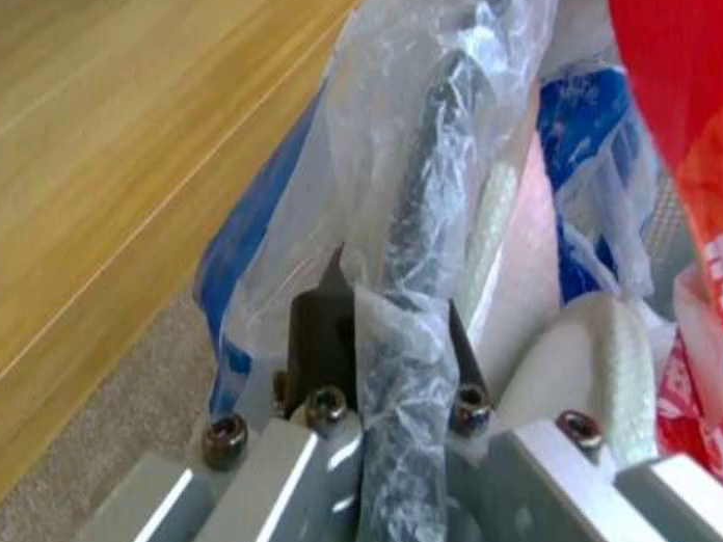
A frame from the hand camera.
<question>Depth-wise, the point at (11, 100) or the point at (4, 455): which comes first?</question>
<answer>the point at (4, 455)</answer>
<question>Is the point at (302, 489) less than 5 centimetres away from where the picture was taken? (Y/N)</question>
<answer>N</answer>
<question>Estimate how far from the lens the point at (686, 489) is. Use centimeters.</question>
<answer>approx. 8.0 centimetres</answer>
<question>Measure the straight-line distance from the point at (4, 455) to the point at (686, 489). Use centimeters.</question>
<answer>approx. 36.8 centimetres</answer>
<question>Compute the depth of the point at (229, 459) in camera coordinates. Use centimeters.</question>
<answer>approx. 9.2 centimetres</answer>
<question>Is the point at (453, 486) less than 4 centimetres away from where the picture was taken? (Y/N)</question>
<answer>N</answer>
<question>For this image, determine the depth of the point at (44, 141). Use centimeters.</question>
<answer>approx. 34.7 centimetres</answer>
